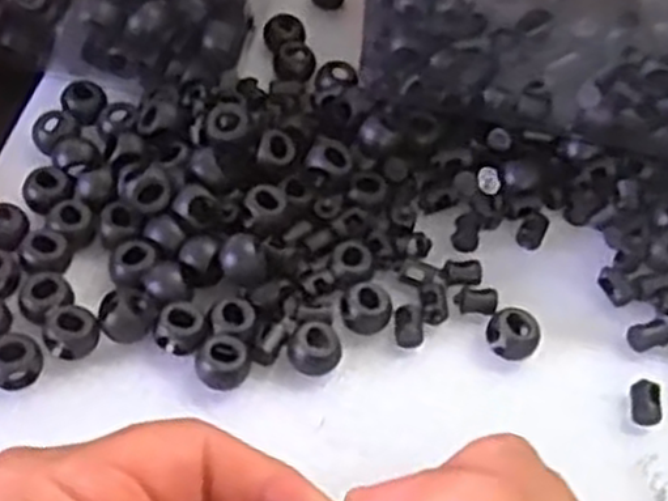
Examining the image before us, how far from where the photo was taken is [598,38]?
357 millimetres

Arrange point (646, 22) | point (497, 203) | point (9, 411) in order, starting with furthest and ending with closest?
point (497, 203)
point (646, 22)
point (9, 411)

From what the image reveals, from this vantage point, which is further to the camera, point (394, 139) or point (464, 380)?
point (394, 139)

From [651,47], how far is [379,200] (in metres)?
0.11

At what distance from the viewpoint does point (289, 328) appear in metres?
0.34

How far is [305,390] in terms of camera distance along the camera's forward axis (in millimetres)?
333

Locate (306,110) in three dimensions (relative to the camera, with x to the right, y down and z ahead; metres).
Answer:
(-0.011, -0.056, 0.402)

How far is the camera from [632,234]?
379 mm

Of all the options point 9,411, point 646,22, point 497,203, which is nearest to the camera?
point 9,411

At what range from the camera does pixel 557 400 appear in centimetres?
34.4

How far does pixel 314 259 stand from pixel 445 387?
6.4 cm

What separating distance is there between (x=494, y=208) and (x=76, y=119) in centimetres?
16.2

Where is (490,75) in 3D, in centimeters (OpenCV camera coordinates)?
(5.8, -6.5, 37.9)

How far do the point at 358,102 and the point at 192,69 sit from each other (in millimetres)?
67

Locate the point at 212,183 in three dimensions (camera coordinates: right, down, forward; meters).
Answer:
(-0.043, -0.024, 0.357)

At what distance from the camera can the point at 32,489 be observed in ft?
0.74

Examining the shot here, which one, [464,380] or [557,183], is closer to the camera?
[464,380]

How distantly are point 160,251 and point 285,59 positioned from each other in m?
0.12

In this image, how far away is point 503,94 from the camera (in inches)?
15.21

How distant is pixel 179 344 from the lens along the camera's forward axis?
33.0cm

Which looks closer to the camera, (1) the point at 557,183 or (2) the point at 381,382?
(2) the point at 381,382

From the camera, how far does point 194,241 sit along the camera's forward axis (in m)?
0.35

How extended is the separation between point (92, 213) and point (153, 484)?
135 mm
